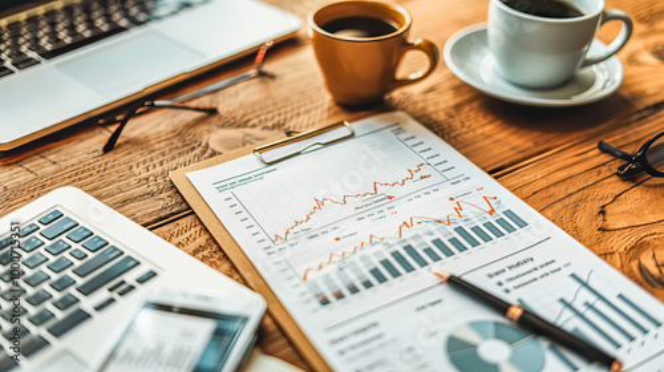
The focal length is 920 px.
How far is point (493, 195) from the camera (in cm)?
69.6
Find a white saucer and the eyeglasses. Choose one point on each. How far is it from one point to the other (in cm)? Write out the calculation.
White saucer: pixel (492, 84), depth ≈ 81.4 cm
Eyeglasses: pixel (185, 97), depth ≈ 82.7 cm
Gap in the image plane ≈ 27.5 cm
Depth gap = 82.7 - 81.4 = 1.3 cm
Total distance = √(gap in the image plane² + depth gap²) = √(27.5² + 1.3²) = 27.5 cm
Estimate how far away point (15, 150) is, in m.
0.76
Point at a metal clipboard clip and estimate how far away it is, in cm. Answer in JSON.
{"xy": [303, 138], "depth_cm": 75.9}
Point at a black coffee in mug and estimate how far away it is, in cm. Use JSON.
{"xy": [360, 27], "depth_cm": 79.1}
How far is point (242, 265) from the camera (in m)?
0.65
